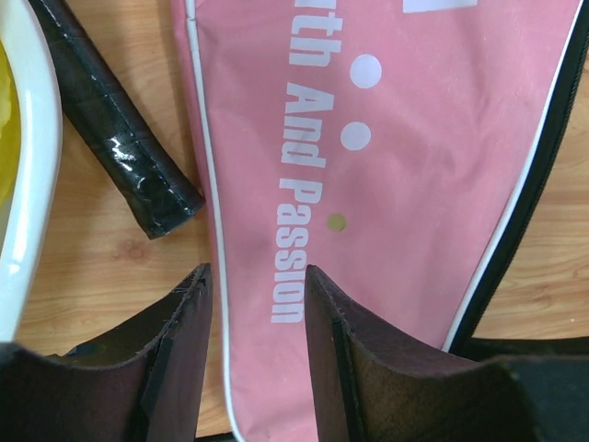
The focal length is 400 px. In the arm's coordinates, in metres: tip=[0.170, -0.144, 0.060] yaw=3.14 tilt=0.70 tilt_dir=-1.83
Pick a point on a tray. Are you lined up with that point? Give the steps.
Tray: at (35, 184)
Going straight down, the gripper lands at: (241, 246)
Offset right in the picture ≈ -0.065 m
Offset up in the picture ≈ 0.037 m
Picture right, in the arm's axes = (cos(yaw), sin(yaw)) = (cos(3.14), sin(3.14)) = (-1.000, 0.002)
Picture up, in the arm's axes = (-sin(yaw), cos(yaw)) = (-0.002, -1.000)
Move = offset right × picture right + offset up × picture up = -0.065 × (-1.000, 0.002) + 0.037 × (-0.002, -1.000) = (0.065, -0.037) m
Target = tip + move = (0.170, -0.144) + (0.065, -0.037) = (0.235, -0.181) m
Length of the move = √(0.065² + (-0.037)²) = 0.075 m
Lined up (within 0.02 m)? 0.075 ≥ 0.02, so no
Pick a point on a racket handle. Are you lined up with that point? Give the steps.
Racket handle: at (118, 120)
Going straight down, the gripper lands at: (241, 246)
Offset right in the picture ≈ -0.050 m
Offset up in the picture ≈ 0.056 m
Picture right, in the arm's axes = (cos(yaw), sin(yaw)) = (cos(3.14), sin(3.14)) = (-1.000, 0.002)
Picture up, in the arm's axes = (-sin(yaw), cos(yaw)) = (-0.002, -1.000)
Move = offset right × picture right + offset up × picture up = -0.050 × (-1.000, 0.002) + 0.056 × (-0.002, -1.000) = (0.050, -0.056) m
Target = tip + move = (0.170, -0.144) + (0.050, -0.056) = (0.220, -0.200) m
Length of the move = √(0.050² + (-0.056)²) = 0.075 m
Lined up (within 0.02 m)? 0.075 ≥ 0.02, so no
